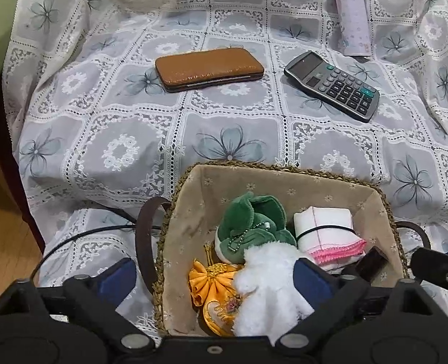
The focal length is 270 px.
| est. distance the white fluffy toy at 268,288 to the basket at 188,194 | 12 centimeters |
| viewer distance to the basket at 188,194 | 26 centimeters |
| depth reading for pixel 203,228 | 29 centimeters |
